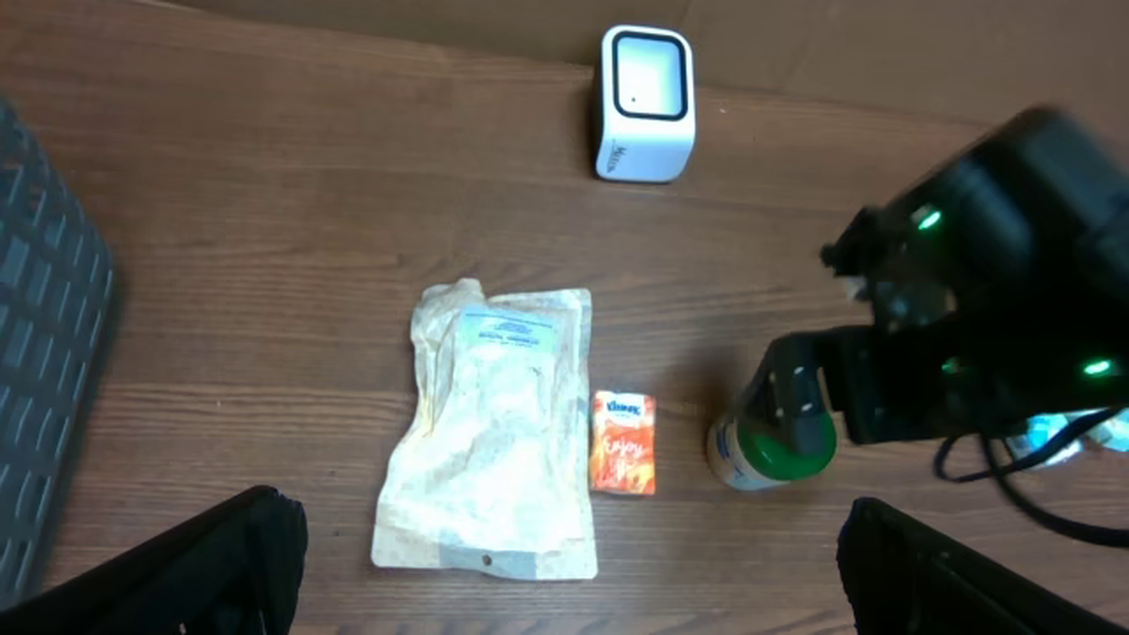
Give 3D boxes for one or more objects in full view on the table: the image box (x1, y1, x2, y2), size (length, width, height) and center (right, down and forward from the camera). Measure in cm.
- clear plastic bag: [372, 279, 596, 579], [22.0, 15.0, 4.4], [-5.1, 7.5, 43.2] cm

